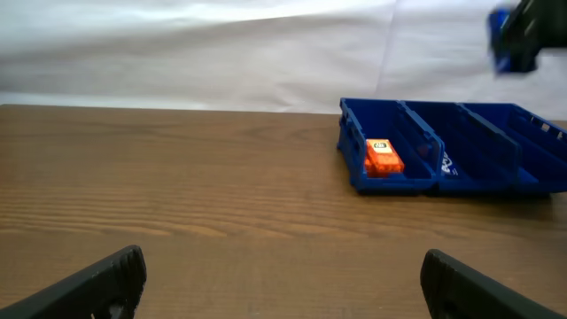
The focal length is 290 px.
[request] I want to know how far the orange pack @ 384,157 is from the camera.
[reply] Somewhere near 15.1 inches.
[request] I want to know how far the surface at 565,167 is from the camera.
[reply] Somewhere near 14.7 inches.
[request] I want to know how far the surface at 124,282 is from the camera.
[reply] Somewhere near 3.5 inches.
[request] I want to know how far the surface at 345,105 is from the camera.
[reply] Somewhere near 16.9 inches.
